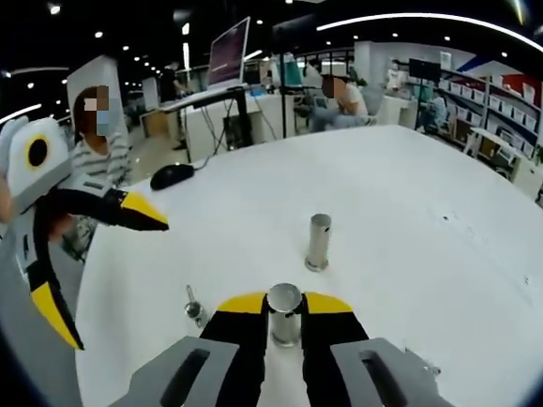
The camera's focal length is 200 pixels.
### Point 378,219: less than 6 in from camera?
no

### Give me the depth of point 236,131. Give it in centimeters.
About 225.6 cm.

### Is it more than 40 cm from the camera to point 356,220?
no

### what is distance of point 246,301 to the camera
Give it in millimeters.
It's about 94 mm away.

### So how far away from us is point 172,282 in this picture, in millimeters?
I'd say 199 mm.

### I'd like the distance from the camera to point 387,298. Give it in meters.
Maybe 0.160 m.

